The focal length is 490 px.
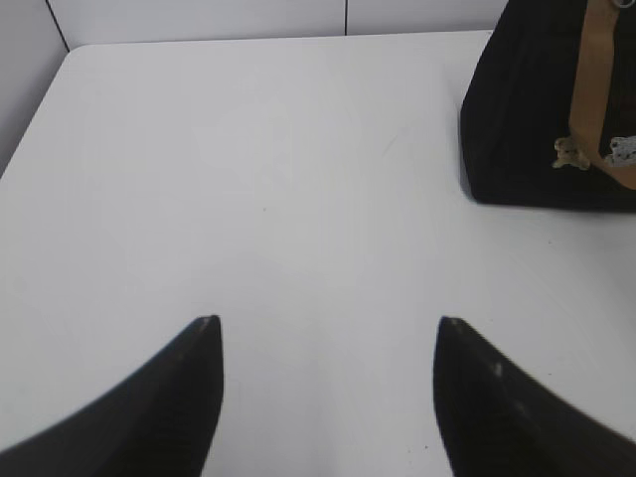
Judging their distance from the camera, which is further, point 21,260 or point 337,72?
point 337,72

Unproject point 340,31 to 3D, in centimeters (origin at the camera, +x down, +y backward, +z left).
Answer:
(-28.8, -74.1, -3.3)

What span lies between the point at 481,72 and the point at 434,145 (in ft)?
0.321

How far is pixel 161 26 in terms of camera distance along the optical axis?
2.371 ft

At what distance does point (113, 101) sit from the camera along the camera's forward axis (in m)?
0.634

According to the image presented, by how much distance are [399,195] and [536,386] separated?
1.393 ft

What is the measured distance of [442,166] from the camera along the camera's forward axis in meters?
0.529

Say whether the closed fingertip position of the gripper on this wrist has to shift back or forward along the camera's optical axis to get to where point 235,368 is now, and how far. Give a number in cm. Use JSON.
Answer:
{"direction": "forward", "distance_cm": 27.0}

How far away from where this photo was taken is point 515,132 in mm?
436

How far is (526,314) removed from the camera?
411mm

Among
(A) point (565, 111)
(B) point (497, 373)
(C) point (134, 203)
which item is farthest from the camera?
(C) point (134, 203)

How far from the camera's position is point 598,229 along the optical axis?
0.466 meters

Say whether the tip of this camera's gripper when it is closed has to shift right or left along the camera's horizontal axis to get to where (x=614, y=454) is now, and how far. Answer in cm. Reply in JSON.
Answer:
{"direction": "right", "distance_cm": 3.7}

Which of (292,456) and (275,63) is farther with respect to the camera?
(275,63)

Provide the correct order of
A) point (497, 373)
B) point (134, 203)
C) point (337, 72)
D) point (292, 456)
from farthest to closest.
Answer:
point (337, 72) > point (134, 203) > point (292, 456) > point (497, 373)

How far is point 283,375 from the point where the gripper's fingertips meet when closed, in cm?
28.1

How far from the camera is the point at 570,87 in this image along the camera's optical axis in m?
0.403

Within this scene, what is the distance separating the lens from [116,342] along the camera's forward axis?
1.344ft

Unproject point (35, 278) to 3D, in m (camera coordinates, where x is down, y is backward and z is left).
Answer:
(0.052, -0.454, 0.261)

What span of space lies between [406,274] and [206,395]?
352 millimetres

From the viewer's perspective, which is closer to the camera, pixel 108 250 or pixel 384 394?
pixel 384 394

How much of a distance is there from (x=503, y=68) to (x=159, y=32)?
518mm

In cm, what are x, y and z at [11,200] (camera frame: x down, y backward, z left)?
(-2.3, -52.2, 32.5)

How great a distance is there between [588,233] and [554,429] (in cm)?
44.8

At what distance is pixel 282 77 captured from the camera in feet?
2.149

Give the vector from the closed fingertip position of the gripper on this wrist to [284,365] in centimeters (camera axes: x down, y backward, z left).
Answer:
(7.9, -27.1, 2.9)

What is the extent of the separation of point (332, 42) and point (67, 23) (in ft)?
1.263
